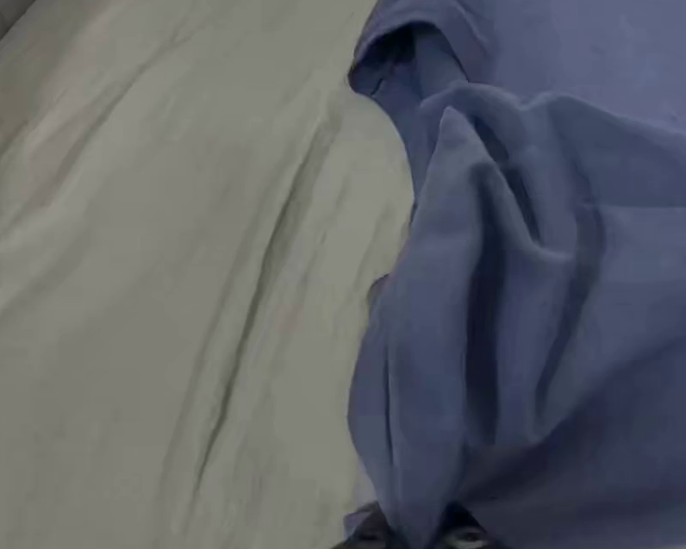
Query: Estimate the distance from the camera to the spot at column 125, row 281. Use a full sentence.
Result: Seen from the camera, the spot at column 125, row 281 lies at a depth of 184 mm.
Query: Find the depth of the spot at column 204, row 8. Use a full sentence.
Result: The image puts the spot at column 204, row 8 at a depth of 295 mm.
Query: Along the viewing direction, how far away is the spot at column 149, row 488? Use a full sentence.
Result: Relative to the camera, the spot at column 149, row 488 sits at a depth of 138 mm.
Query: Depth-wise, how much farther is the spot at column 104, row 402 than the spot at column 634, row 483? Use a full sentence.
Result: The additional distance from the camera to the spot at column 104, row 402, beyond the spot at column 634, row 483, is 50 mm.
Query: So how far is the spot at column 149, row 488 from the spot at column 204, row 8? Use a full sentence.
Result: The distance of the spot at column 149, row 488 from the spot at column 204, row 8 is about 292 mm.
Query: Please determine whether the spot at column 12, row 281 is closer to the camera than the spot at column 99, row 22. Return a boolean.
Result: true
